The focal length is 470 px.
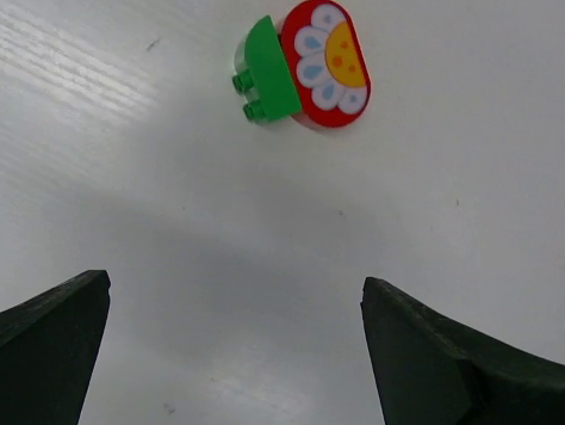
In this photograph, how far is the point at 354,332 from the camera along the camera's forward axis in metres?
0.30

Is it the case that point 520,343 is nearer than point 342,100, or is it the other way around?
point 342,100

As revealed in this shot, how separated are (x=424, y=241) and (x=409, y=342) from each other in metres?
0.21

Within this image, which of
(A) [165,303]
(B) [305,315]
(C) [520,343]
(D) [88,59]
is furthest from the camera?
(C) [520,343]

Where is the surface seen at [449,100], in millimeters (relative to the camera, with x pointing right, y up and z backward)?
(102, 68, -294)

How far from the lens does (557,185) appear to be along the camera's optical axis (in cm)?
32.4

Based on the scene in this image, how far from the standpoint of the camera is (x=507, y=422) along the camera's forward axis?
6.6 cm

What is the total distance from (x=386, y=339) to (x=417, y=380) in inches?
0.90

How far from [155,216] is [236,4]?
0.12m

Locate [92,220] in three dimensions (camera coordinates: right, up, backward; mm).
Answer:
(-105, -4, -252)

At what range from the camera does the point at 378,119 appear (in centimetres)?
28.5

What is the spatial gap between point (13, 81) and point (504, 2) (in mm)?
282

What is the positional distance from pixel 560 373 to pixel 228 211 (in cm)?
21.0

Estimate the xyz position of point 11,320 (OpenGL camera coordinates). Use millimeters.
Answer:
(-59, -23, -96)

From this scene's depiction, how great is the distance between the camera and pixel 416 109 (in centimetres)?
28.9

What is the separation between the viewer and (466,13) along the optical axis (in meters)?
0.29

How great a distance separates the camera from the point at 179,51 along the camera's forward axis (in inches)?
9.82

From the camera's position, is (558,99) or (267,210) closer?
(267,210)

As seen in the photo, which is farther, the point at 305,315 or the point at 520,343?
the point at 520,343

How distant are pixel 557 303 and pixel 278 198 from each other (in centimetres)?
22.1

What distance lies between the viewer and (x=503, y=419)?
0.07 m

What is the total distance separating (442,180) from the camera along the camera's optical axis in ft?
0.99

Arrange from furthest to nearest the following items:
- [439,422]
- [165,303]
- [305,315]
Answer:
[305,315] > [165,303] > [439,422]
